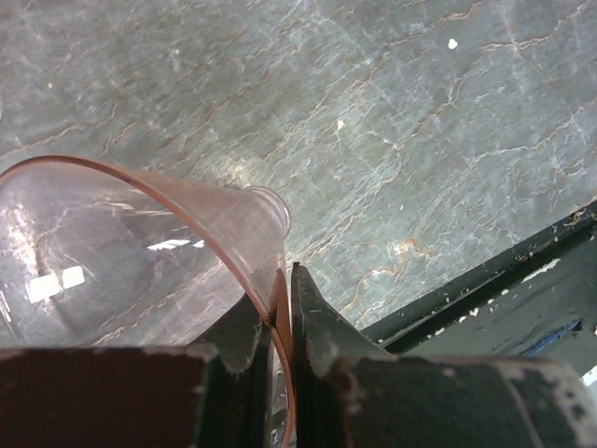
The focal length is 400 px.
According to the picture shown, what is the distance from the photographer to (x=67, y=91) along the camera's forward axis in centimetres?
17.4

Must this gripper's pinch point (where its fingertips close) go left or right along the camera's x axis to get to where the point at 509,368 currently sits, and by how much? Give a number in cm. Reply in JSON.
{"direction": "right", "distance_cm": 2.2}

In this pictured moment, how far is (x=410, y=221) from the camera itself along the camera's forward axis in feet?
0.850

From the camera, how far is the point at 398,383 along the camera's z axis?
0.031 m

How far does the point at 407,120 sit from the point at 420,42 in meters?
0.048

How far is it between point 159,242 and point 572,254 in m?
0.319

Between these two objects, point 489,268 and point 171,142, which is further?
point 489,268

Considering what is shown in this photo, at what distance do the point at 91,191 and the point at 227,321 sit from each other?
126 millimetres

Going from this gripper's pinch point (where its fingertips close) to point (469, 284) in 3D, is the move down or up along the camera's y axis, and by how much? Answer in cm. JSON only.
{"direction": "down", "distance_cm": 2.4}

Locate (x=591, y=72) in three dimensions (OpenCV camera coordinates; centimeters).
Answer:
(22.9, -11.8, 31.6)

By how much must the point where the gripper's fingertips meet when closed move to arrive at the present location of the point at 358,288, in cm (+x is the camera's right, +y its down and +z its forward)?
(4.2, 2.1, 9.9)

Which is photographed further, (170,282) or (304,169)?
(304,169)

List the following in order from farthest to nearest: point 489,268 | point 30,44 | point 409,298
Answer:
point 489,268 → point 409,298 → point 30,44

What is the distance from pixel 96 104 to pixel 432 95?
19.3 cm

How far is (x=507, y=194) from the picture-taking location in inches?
11.53

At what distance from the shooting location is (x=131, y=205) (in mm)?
189

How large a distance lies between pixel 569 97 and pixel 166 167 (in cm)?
30.1

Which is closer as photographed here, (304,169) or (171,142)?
(171,142)

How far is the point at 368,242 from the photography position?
0.248 m

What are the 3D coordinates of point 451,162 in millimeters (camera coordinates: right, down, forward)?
(101, -40, 268)

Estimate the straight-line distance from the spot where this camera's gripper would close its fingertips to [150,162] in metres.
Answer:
0.092

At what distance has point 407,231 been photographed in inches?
10.18

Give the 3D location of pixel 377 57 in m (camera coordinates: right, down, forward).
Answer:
(0.046, -0.098, 0.236)

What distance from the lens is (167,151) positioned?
0.194 m

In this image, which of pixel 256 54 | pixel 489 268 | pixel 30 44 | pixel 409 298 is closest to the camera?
pixel 30 44

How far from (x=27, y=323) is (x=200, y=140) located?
11.6 centimetres

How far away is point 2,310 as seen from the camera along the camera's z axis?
17.2cm
